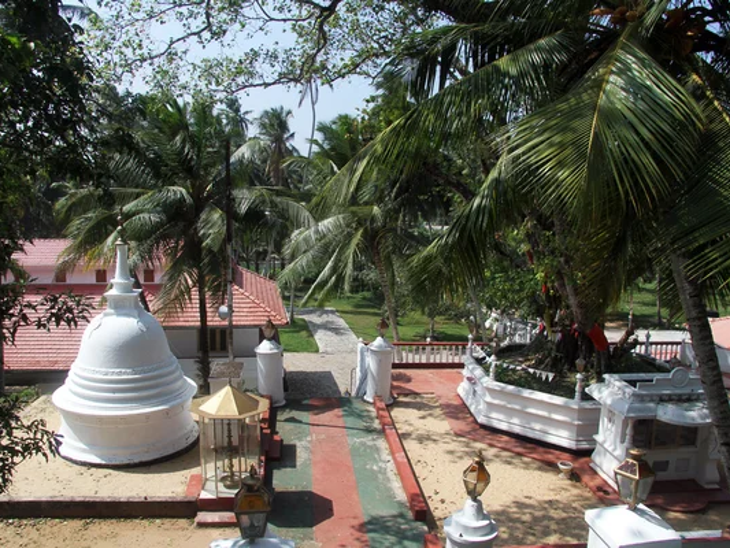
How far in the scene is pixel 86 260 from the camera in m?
12.8

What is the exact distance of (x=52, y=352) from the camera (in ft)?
47.7

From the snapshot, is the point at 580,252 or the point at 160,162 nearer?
the point at 580,252

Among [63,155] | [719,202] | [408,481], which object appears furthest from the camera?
[408,481]

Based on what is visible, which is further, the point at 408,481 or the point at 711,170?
the point at 408,481

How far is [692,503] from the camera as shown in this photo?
907 cm

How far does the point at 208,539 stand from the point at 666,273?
647cm

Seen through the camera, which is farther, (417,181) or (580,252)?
(417,181)

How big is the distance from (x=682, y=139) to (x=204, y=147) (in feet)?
33.5

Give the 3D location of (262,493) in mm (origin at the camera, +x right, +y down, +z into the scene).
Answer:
(-869, 1860, 5108)

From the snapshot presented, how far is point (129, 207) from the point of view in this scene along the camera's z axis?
11.9m

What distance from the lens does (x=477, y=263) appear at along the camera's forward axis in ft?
21.5

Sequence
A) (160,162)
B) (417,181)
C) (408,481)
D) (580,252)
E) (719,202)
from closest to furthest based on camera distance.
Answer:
1. (719,202)
2. (580,252)
3. (408,481)
4. (160,162)
5. (417,181)

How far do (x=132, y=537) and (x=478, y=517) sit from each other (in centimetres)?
458

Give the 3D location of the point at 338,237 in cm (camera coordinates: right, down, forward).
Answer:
(-75, -105, 1747)

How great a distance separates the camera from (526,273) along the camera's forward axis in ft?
43.8

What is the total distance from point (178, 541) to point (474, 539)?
3935 mm

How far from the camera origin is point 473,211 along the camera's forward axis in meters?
6.49

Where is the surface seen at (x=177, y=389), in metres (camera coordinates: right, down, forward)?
(-3.26, 2.01, 10.47)

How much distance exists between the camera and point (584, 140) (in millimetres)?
4596

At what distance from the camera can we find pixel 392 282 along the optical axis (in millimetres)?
19110

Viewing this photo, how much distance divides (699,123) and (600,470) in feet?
23.2

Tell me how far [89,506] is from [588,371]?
9.37 meters
